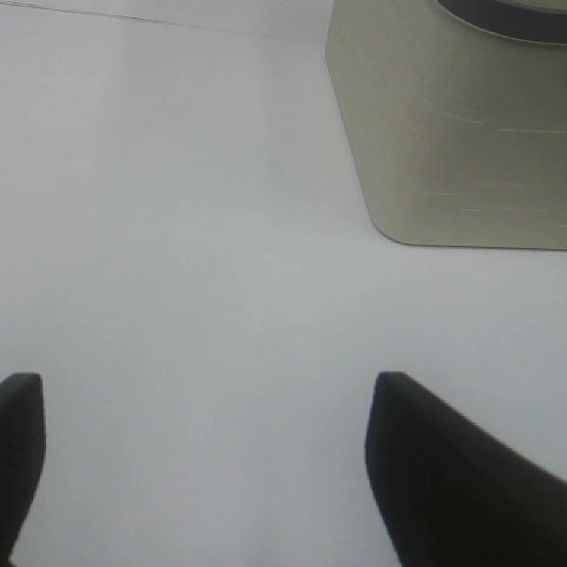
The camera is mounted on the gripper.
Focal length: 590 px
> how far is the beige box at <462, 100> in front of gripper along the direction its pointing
approximately 10.6 in
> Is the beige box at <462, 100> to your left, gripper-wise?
no
